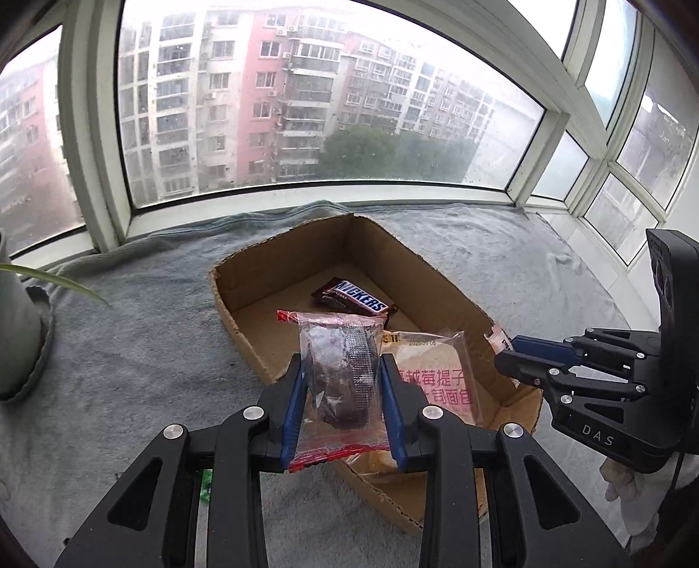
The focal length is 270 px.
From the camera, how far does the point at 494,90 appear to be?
1.213 ft

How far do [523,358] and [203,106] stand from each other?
0.383 m

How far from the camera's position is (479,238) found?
447 mm

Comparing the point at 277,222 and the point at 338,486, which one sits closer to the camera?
the point at 338,486

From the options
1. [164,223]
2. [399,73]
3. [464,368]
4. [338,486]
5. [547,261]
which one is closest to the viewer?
[338,486]

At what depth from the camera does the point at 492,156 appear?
0.520 metres

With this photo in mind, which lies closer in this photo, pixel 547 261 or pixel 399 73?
pixel 399 73

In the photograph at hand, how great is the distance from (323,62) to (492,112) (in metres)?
0.371

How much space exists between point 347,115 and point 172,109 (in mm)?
231

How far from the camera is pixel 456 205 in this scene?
1.673 feet

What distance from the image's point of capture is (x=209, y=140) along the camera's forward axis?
0.263 meters

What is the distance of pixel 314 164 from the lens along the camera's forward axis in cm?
36.4

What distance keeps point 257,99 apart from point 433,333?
33.0cm

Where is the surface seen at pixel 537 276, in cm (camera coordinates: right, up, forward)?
(35.4, 1.6, 42.2)

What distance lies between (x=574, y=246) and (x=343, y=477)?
2.950 ft

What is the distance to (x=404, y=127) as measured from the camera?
37.8 cm

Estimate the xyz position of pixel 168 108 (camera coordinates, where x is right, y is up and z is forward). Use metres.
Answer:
(-0.199, 0.198, 0.204)

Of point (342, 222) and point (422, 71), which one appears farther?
point (422, 71)

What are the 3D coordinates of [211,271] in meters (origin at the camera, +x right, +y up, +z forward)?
(-0.102, 0.010, 0.183)

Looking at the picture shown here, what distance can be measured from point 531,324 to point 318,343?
360 mm

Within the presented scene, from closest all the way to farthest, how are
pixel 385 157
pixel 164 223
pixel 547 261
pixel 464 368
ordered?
pixel 464 368
pixel 164 223
pixel 385 157
pixel 547 261

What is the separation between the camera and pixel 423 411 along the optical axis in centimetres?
7.5

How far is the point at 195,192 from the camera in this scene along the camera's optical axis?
30.1 centimetres
